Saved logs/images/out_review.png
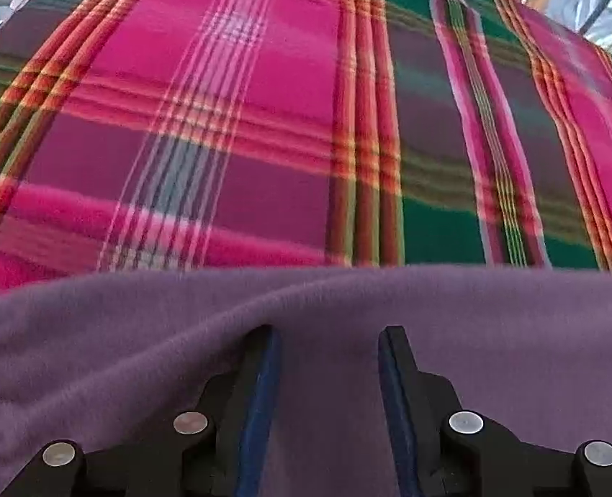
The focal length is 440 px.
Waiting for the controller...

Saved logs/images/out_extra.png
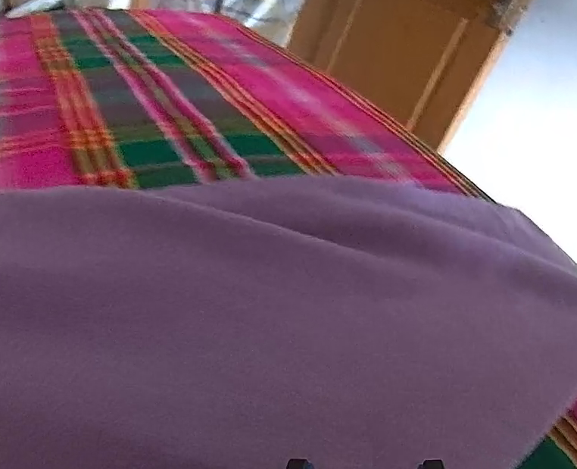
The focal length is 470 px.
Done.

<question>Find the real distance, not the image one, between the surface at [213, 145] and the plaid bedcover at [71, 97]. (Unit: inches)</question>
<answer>5.2 in</answer>
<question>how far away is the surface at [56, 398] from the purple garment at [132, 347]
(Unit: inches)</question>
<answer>1.3 in</answer>
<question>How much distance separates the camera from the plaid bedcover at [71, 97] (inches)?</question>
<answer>12.9 in</answer>
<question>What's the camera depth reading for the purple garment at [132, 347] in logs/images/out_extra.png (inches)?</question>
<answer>5.9 in</answer>
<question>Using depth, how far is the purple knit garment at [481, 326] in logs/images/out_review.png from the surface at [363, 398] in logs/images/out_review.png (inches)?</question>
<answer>1.9 in</answer>
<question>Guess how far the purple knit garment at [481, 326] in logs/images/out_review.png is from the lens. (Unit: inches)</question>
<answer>5.4 in</answer>
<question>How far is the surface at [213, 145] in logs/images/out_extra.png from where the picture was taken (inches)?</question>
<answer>12.2 in</answer>
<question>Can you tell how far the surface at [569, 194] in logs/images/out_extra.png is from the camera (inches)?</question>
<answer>51.1 in</answer>
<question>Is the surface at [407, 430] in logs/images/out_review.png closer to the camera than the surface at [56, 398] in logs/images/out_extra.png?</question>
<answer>Yes</answer>
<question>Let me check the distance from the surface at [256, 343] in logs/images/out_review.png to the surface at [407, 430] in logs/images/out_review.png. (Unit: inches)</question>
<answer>1.8 in</answer>
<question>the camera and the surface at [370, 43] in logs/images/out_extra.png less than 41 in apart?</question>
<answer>No</answer>
